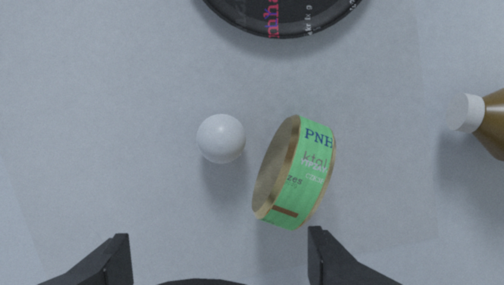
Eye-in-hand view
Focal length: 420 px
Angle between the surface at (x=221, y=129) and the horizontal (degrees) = 35
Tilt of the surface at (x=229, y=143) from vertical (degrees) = 70
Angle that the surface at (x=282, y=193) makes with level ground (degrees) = 8
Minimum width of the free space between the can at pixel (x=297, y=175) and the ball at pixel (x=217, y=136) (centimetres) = 2.1
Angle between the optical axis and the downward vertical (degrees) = 14
